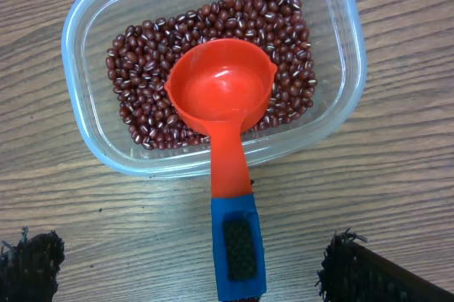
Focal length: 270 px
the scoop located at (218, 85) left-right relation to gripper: right
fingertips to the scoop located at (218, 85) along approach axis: 4.3 inches
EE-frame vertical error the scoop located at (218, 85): up by 1.4 inches
